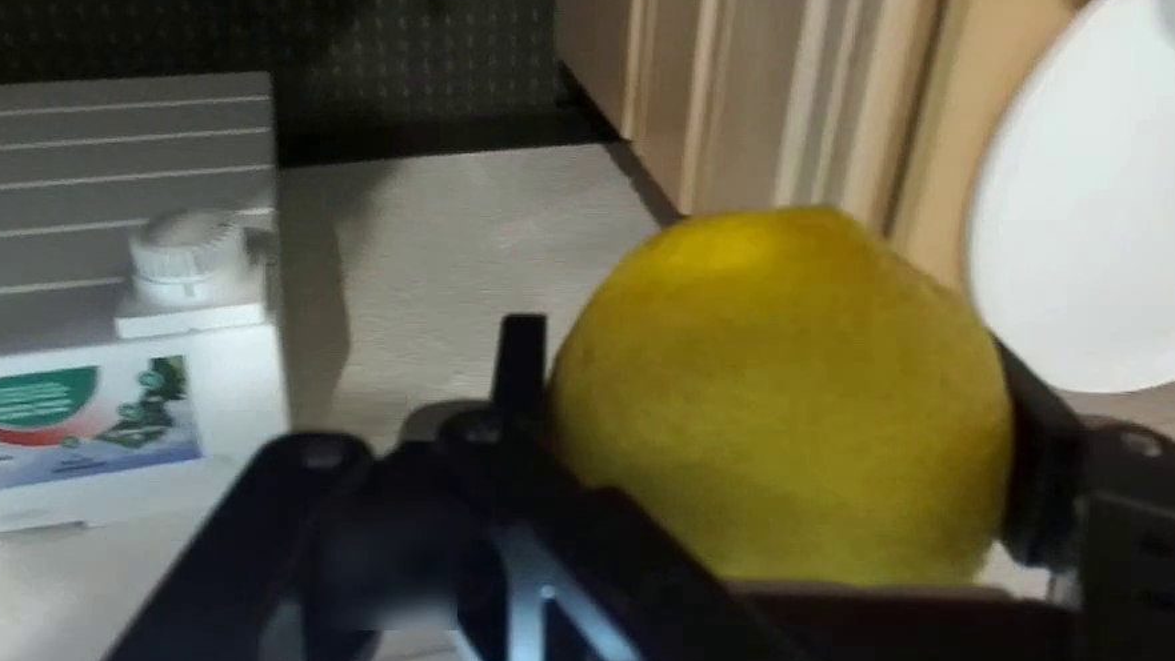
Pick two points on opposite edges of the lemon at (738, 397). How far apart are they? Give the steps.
True span: about 6.3 cm
Edges: (551, 397), (1008, 397)
Span in pixels = 1008 - 551 = 457 px
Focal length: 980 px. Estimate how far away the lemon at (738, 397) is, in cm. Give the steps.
Depth = focal length * true span / span in pixels = 980 * 6.3 / 457 = 13.5 cm
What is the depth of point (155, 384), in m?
0.557
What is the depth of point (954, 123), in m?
0.462
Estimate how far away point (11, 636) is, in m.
0.510
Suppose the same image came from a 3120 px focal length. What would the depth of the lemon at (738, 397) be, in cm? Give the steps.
Depth = focal length * true span / span in pixels = 3120 * 6.3 / 457 = 43.0 cm
